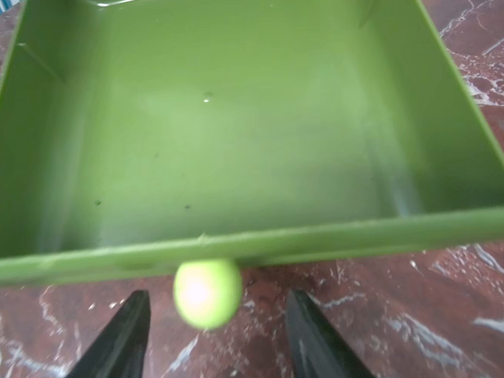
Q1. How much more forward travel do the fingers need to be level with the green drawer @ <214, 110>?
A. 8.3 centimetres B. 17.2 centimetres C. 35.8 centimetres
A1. A. 8.3 centimetres

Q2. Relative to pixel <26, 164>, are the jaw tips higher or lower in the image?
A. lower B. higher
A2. A. lower

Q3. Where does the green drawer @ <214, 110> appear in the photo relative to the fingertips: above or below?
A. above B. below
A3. A. above

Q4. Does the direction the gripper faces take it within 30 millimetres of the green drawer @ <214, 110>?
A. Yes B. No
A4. B. No

